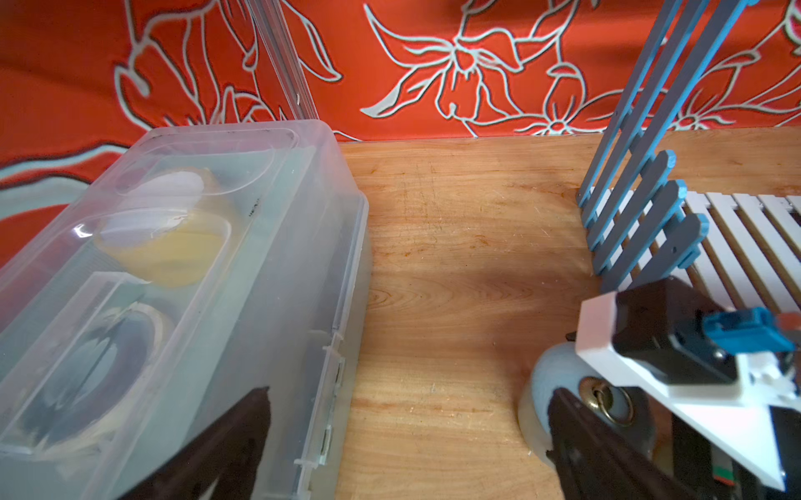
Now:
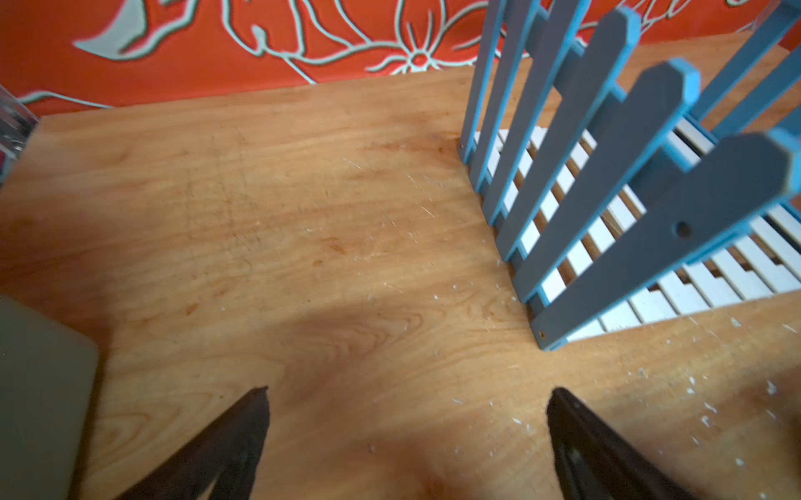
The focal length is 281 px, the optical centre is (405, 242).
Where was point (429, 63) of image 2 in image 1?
[565, 128]
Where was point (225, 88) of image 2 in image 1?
[422, 136]
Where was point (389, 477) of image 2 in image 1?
[502, 357]
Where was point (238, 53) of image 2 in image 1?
[437, 117]
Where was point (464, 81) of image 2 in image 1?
[591, 146]
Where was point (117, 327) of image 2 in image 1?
[375, 253]
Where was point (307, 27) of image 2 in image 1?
[482, 104]
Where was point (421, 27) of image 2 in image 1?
[564, 105]
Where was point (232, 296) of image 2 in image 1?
[426, 253]
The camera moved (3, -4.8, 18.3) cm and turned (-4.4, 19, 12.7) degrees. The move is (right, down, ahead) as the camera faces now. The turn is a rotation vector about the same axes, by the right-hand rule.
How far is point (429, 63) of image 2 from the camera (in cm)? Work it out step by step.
Match in image 1: (565, 128)
Lens distortion: small, but non-square pixels can throw off triangulation
Depth by eye ≈ 41.8 cm
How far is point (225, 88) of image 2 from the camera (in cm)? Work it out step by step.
Match in image 1: (422, 136)
Lens distortion: small, but non-square pixels can throw off triangulation
Depth by eye ≈ 36.7 cm
